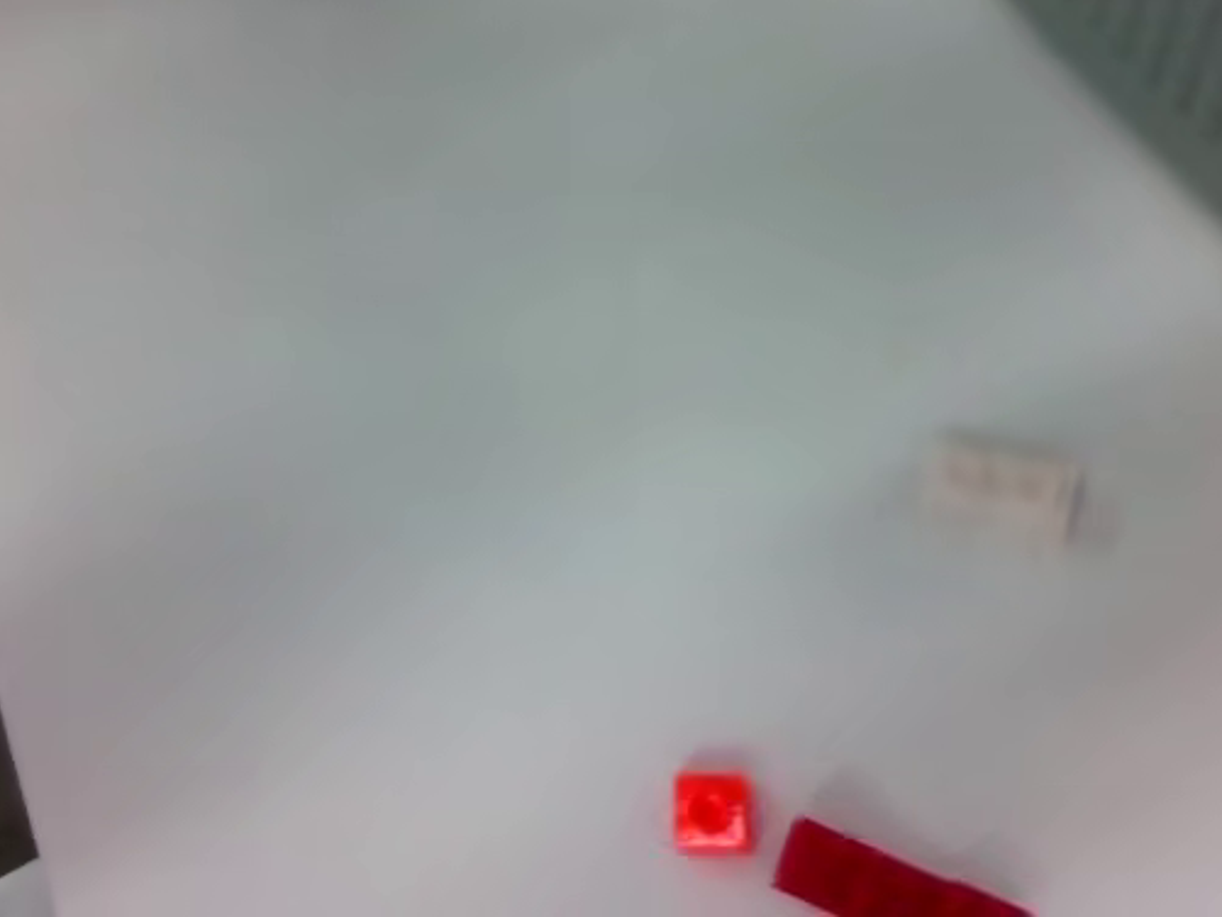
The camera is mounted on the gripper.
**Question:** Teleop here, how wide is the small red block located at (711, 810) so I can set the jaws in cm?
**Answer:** 1.8 centimetres

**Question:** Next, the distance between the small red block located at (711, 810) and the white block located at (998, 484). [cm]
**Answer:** 10.1 centimetres

